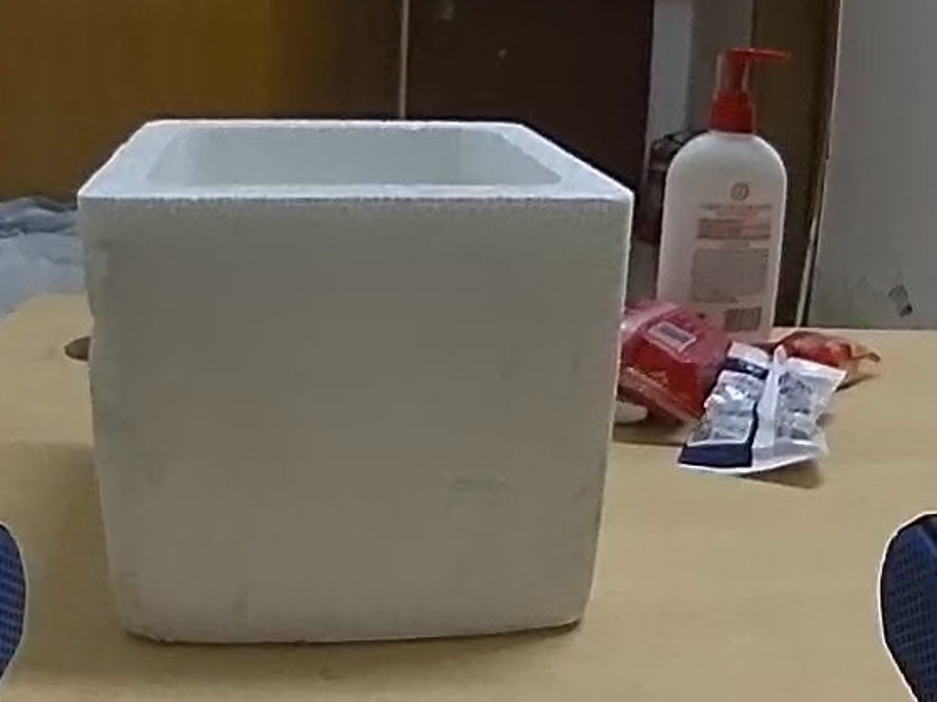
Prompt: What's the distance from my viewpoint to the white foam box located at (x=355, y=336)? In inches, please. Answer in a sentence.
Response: From where the picture was taken, the white foam box located at (x=355, y=336) is about 12.4in away.

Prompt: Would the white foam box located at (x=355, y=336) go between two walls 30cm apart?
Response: Yes.

